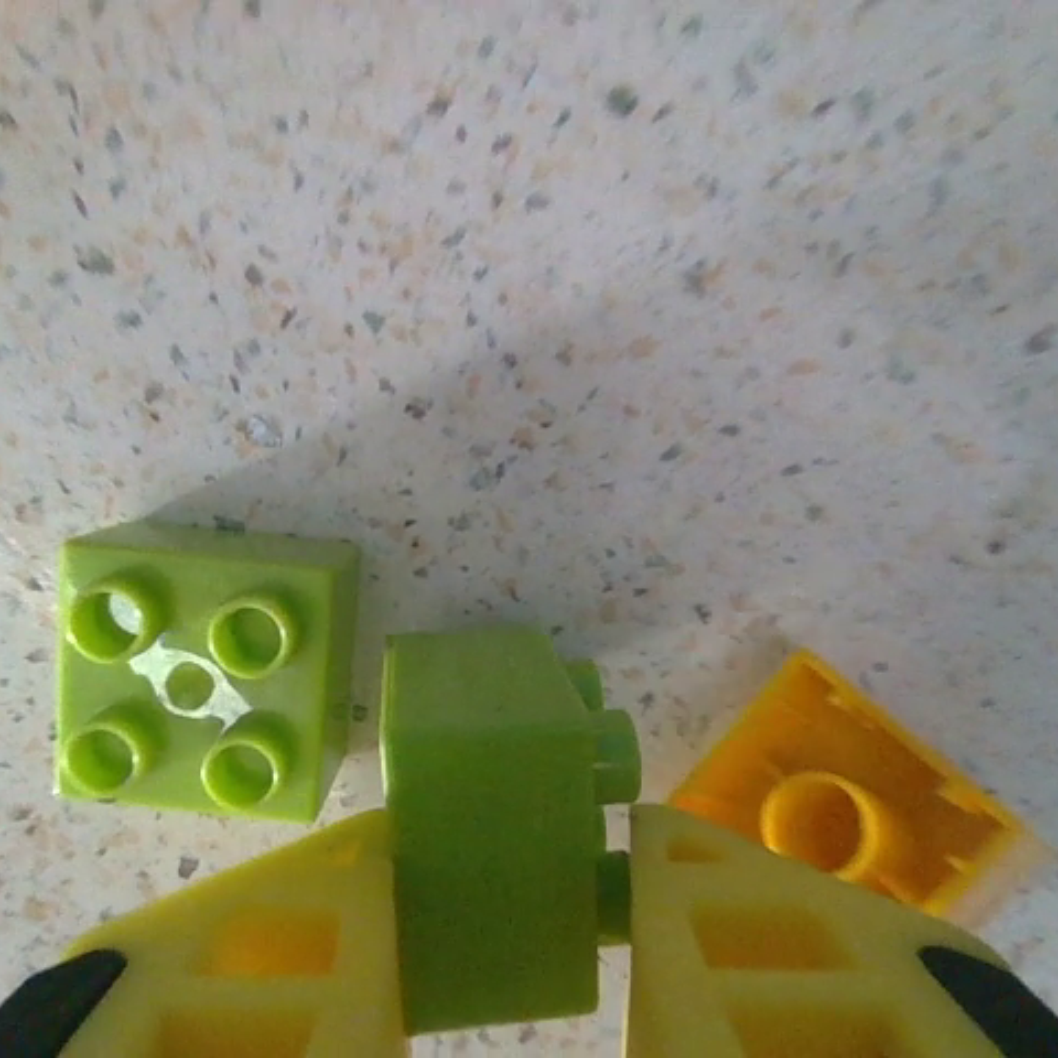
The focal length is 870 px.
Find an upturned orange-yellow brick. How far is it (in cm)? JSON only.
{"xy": [851, 810], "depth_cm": 10.3}
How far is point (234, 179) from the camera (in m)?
0.110
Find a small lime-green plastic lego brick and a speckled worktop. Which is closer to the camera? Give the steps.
Small lime-green plastic lego brick: at (490, 818), depth ~ 8.0 cm
Speckled worktop: at (677, 265), depth ~ 11.1 cm
Depths: 8.0 < 11.1
Answer: small lime-green plastic lego brick
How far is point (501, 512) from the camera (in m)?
0.116
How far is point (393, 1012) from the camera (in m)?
0.062
